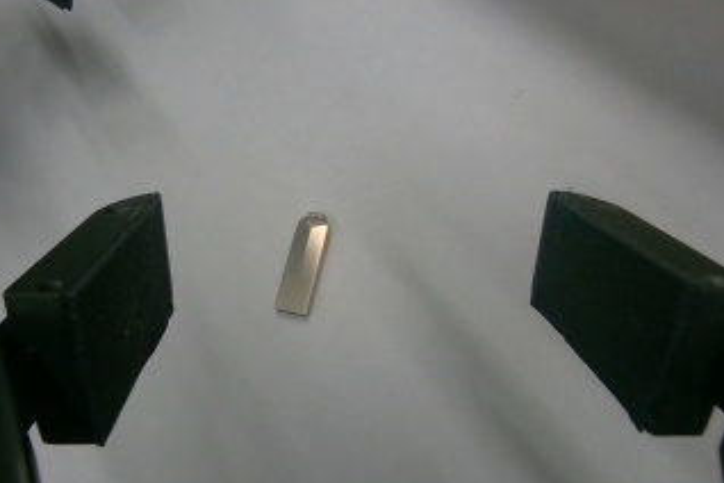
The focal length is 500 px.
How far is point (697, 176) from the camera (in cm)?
15.8
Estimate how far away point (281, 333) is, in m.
0.17
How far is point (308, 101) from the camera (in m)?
0.21
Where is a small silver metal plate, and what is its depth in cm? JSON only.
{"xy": [310, 240], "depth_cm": 18.5}
